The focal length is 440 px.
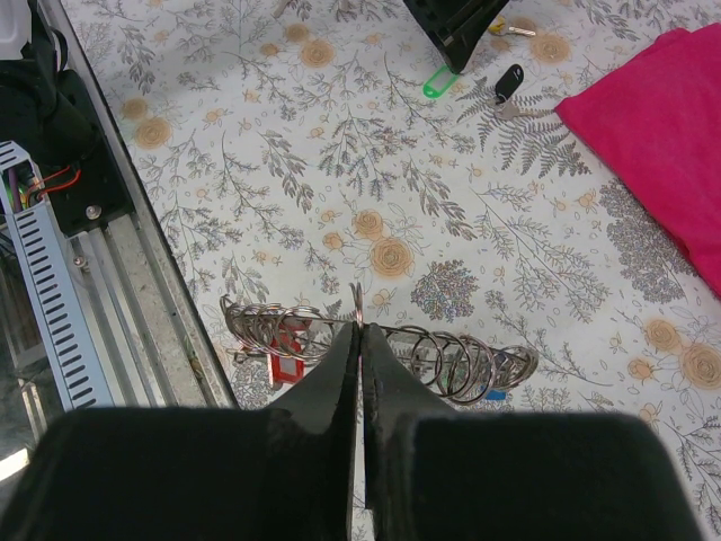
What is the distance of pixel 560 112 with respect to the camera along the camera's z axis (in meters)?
0.46

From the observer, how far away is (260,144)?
46.1 cm

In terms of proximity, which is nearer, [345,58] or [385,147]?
[385,147]

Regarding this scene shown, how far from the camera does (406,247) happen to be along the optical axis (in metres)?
0.42

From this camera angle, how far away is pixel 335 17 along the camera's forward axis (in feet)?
1.70

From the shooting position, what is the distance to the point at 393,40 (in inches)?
19.84

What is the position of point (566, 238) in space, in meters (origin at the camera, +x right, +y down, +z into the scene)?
(0.193, -0.036, 0.420)

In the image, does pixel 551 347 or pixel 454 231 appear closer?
pixel 551 347

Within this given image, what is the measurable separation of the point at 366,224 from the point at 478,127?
16.2 centimetres

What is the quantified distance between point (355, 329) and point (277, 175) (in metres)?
0.34

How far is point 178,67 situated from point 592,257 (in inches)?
19.17

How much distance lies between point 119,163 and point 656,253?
54.2 cm

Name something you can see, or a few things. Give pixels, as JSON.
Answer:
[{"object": "dark grey metal keyring", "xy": [452, 358]}]

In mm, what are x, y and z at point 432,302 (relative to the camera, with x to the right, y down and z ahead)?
(61, 25, 402)

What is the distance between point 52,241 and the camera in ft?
1.41

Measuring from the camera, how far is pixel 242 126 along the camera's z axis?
0.47m

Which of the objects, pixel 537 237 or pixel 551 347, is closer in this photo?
pixel 551 347

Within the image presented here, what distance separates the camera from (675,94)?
446mm
